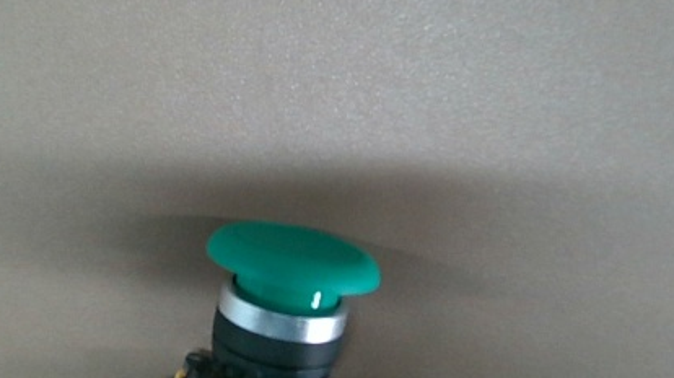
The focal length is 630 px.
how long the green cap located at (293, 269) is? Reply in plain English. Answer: The span of the green cap located at (293, 269) along its longest direction is 3.7cm.
